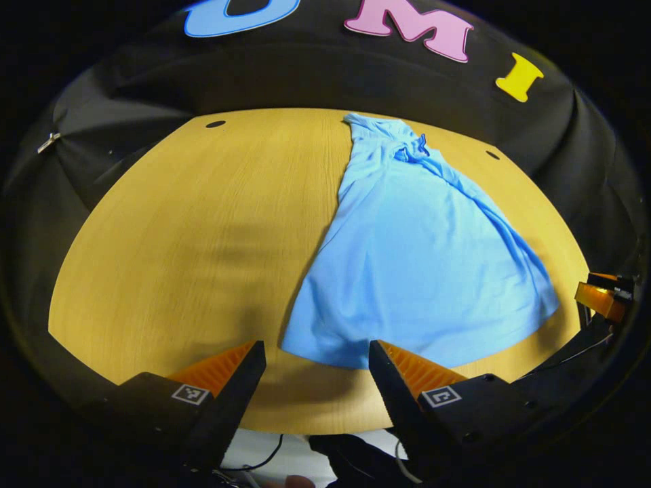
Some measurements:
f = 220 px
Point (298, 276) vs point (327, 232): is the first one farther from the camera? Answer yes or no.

No

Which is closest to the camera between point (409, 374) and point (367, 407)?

point (409, 374)

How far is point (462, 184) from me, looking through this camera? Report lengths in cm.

Point (462, 184) sits about 30.2 centimeters away.

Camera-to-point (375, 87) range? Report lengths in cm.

That's 44.4 centimeters.

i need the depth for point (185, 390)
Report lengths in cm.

Around 5.8 centimeters.

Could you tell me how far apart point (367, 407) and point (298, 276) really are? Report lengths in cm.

Around 14.6 centimeters, point to point.

